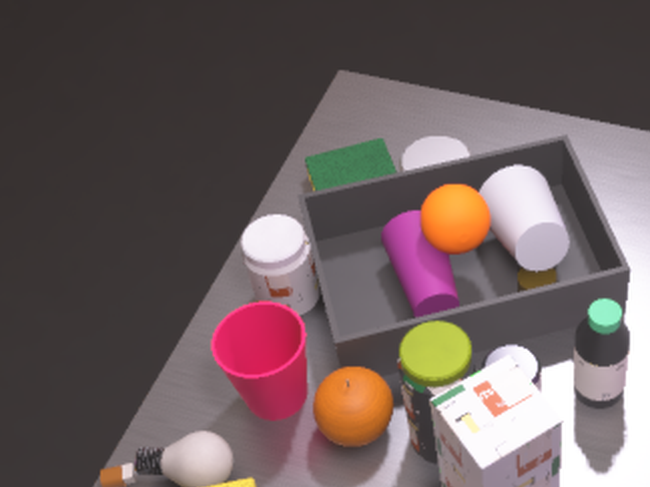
Say the depth of the spot at column 616, row 77. Round it. Reply in plain English.
Around 2.48m.
Which of these two is further from the camera: the jar near column 430, row 373, the cup near column 526, row 217? Reply in plain English.
I think the cup.
Which is nearer in depth, the spot at column 436, row 415 or the spot at column 253, row 329? Reply in plain English.
The spot at column 436, row 415 is nearer the lens.
Please compare the spot at column 504, row 405 and the spot at column 616, row 375 and say which is nearer to the camera. Reply in plain English.
The spot at column 504, row 405, I think.
